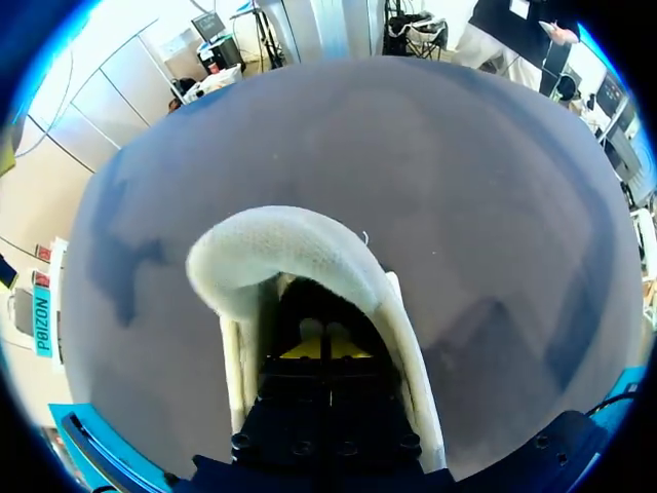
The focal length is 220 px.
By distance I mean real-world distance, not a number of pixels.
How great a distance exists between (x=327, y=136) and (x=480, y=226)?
171 millimetres

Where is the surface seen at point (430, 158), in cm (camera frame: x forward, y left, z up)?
(17.7, -9.9, 8.9)

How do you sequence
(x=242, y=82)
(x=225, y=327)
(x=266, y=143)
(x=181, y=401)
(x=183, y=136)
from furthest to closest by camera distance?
1. (x=242, y=82)
2. (x=183, y=136)
3. (x=266, y=143)
4. (x=181, y=401)
5. (x=225, y=327)

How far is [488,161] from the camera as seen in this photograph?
0.168m

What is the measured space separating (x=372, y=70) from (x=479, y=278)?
316mm

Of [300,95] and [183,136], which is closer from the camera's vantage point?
[300,95]

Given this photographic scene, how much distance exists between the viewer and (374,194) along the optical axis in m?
0.173

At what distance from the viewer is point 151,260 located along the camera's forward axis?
0.193 m

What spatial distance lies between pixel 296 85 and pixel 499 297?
0.352 meters

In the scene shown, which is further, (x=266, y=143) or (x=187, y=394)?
(x=266, y=143)

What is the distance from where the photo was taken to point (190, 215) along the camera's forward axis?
20.0 centimetres

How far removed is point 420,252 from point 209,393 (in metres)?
0.216

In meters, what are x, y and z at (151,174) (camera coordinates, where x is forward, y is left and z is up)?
(0.246, 0.280, 0.123)

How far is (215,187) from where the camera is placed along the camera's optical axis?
20.5 cm

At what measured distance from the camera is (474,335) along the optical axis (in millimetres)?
128

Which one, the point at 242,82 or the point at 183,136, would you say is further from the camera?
the point at 242,82

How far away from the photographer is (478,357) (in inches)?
4.79

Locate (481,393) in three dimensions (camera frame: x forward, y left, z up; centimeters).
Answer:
(11.1, -12.3, -11.3)

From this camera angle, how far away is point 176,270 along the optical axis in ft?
0.599

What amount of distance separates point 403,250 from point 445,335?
0.072 metres

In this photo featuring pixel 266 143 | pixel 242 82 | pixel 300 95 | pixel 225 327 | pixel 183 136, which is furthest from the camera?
pixel 242 82

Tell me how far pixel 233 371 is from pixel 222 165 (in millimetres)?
222

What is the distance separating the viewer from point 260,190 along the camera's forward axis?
19.2cm
